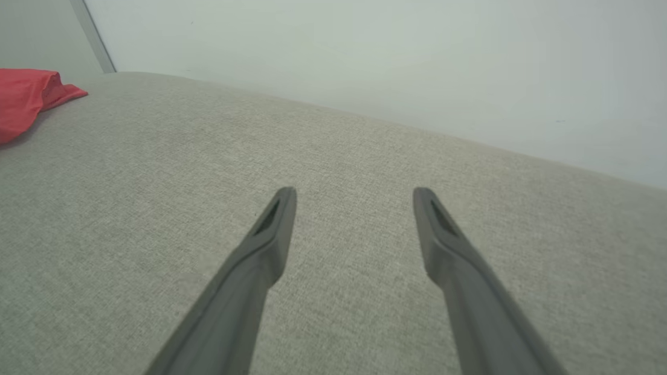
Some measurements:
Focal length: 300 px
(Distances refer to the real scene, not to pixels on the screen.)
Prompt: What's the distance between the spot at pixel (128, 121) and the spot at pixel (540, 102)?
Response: Approx. 51.0cm

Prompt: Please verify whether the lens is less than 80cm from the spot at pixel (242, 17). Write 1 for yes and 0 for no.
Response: 1

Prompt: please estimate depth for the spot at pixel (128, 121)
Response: Approx. 33.3cm

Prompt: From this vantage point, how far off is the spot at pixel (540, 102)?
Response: Approx. 37.5cm

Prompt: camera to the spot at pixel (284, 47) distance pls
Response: Approx. 52.6cm

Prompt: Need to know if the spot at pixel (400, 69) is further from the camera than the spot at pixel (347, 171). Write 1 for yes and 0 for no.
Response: 1

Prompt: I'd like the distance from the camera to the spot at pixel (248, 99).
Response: Approx. 39.4cm

